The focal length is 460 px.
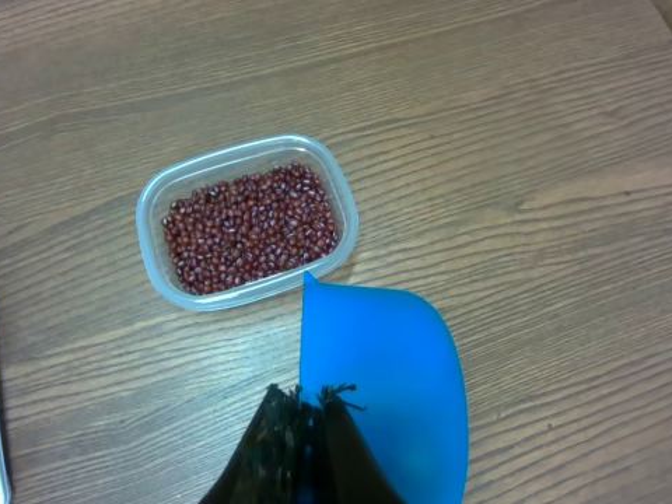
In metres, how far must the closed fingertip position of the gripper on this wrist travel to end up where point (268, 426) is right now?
0.022

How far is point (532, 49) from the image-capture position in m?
0.492

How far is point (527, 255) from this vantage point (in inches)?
16.75

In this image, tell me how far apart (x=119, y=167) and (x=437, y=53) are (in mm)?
342

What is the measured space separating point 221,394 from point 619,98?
49.1cm

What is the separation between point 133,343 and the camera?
375mm

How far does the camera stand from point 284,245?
14.21 inches

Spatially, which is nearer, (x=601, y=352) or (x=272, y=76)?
(x=601, y=352)

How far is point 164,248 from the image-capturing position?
0.353m

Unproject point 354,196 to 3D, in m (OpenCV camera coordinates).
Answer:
(0.017, -0.052, 0.428)

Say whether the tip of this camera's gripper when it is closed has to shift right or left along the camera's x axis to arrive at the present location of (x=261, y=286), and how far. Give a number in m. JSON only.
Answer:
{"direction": "left", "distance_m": 0.049}

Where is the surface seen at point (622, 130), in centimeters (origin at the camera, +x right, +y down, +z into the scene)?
(29.1, -12.3, 47.1)

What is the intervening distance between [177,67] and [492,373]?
417 mm

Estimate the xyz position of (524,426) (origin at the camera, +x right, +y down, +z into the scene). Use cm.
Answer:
(15.6, 14.5, 38.4)

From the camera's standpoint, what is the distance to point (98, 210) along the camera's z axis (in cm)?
40.3

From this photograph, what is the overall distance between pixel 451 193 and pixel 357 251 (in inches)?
4.25

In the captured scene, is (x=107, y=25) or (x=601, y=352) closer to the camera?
(x=601, y=352)

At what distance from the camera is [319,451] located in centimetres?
7.5

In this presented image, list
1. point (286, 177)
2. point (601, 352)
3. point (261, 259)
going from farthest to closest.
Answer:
point (601, 352) → point (286, 177) → point (261, 259)

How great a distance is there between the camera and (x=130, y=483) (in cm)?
34.7

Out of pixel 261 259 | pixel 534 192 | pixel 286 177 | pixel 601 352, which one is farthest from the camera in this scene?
pixel 534 192

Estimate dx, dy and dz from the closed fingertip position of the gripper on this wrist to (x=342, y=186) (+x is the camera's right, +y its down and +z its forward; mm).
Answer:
(9, -84, 255)

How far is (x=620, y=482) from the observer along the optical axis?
379mm

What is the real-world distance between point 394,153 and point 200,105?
7.71 inches

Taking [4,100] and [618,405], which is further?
[4,100]

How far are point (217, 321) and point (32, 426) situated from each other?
167 mm

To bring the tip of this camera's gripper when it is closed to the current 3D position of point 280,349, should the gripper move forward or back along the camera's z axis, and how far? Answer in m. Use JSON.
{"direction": "forward", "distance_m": 0.288}
